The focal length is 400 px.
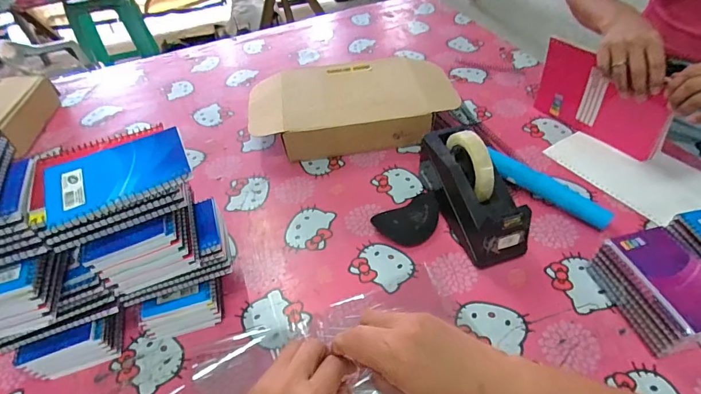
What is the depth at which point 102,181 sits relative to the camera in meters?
0.385

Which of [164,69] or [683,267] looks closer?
[683,267]

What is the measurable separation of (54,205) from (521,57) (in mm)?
941

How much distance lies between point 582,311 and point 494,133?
0.360 metres

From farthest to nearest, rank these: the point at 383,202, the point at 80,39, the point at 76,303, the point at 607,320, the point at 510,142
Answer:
the point at 80,39, the point at 510,142, the point at 383,202, the point at 607,320, the point at 76,303

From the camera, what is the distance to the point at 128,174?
389mm

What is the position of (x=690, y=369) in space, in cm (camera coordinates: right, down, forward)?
(37.9, 19.3, 44.4)

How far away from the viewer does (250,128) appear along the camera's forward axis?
0.706 meters

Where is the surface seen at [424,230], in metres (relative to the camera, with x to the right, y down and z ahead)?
(0.109, 0.050, 0.591)

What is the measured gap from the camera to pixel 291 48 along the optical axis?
1057 mm

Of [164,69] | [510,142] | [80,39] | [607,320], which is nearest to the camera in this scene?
[607,320]

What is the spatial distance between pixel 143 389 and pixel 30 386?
0.463 feet

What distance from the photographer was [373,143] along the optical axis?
2.371 feet

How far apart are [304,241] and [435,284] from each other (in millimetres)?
203

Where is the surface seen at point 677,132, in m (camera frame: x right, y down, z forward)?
(0.655, -0.131, 0.799)

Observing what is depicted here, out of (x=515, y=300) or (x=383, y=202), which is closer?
(x=515, y=300)

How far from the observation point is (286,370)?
0.936ft

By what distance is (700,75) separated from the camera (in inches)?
21.17

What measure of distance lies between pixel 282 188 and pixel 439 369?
46.9 cm

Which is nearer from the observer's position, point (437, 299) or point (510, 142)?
point (437, 299)

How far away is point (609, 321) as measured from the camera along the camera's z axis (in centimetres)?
48.8

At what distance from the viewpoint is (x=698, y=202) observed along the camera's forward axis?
0.622m

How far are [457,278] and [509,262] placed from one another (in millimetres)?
78
